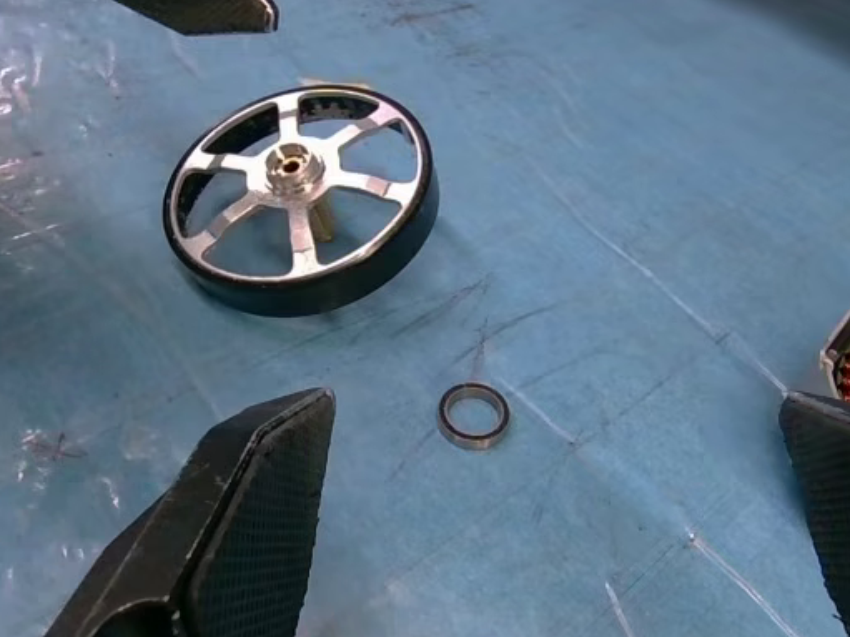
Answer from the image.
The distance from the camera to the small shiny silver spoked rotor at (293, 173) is 19 cm.
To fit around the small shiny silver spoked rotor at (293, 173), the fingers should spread 8 cm.
